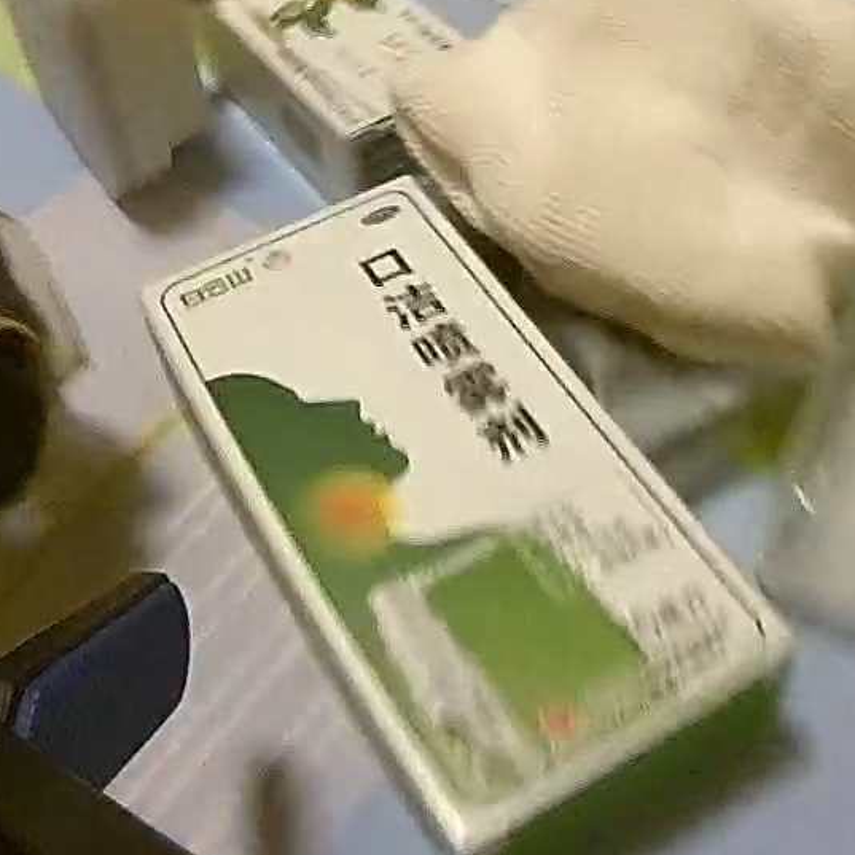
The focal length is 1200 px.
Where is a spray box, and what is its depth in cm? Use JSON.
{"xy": [464, 529], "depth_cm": 17.3}
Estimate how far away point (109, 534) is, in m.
0.205
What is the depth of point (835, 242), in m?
0.203
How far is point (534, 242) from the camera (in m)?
0.204
